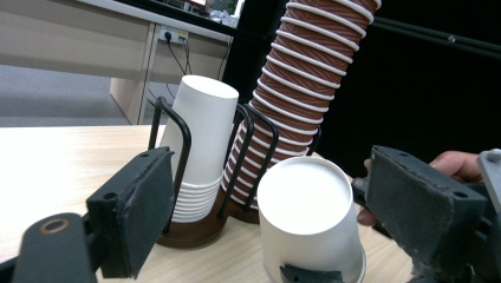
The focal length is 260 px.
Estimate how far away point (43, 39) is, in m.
1.185
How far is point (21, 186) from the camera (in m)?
0.252
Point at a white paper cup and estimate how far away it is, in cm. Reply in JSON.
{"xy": [310, 238], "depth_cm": 13.3}
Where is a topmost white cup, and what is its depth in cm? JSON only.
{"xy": [206, 100], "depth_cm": 21.6}
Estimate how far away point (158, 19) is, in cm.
140.1
